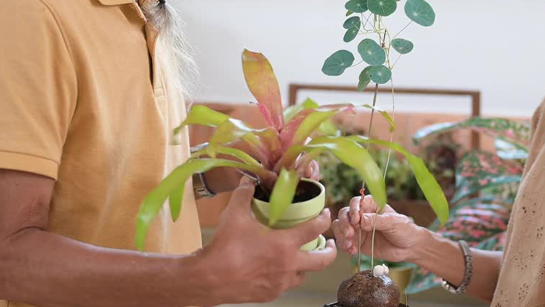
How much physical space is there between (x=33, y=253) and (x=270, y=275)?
0.98 feet

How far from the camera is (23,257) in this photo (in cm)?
104

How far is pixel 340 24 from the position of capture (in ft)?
9.62

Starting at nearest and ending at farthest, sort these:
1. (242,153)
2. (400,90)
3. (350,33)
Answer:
(242,153), (350,33), (400,90)

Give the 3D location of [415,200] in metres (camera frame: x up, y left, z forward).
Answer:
(-0.16, -0.48, 2.67)

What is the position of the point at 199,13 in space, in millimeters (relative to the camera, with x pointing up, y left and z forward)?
(528, 275, 3025)

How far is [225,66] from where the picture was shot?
9.91ft

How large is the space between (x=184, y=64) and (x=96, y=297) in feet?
1.84

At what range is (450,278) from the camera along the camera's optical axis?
1.65 metres

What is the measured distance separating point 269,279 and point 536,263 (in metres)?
0.62

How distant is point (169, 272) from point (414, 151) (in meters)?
1.89

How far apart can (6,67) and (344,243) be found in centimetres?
74

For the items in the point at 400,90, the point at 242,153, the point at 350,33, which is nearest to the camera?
the point at 242,153

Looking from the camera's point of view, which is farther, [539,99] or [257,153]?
[539,99]

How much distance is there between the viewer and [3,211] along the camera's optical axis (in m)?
1.04

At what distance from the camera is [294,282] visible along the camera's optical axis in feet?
3.57

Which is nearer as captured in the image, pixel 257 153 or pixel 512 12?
pixel 257 153

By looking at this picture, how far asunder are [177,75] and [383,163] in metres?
1.29

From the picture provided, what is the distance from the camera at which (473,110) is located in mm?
2733

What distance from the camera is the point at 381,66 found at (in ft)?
4.33

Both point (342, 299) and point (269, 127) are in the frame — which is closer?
point (269, 127)

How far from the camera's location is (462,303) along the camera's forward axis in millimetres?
2656

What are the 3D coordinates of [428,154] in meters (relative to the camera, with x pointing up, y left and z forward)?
(0.00, -0.54, 2.76)
